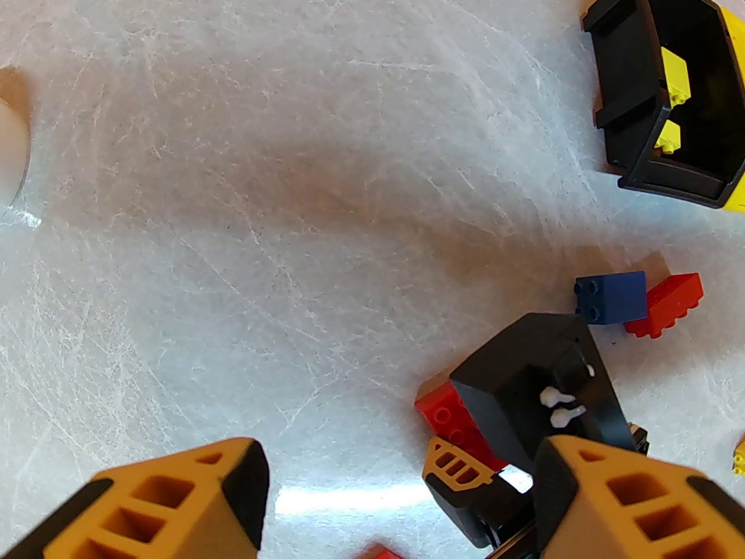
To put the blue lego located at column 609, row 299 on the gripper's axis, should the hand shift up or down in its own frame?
down
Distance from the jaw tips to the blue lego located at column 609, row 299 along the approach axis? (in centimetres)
14.1 centimetres
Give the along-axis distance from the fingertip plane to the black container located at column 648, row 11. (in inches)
8.6 inches
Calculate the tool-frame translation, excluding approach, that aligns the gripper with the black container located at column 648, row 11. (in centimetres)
right by 19.3 centimetres and up by 10.6 centimetres
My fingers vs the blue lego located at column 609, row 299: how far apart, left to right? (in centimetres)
right by 14.7 centimetres
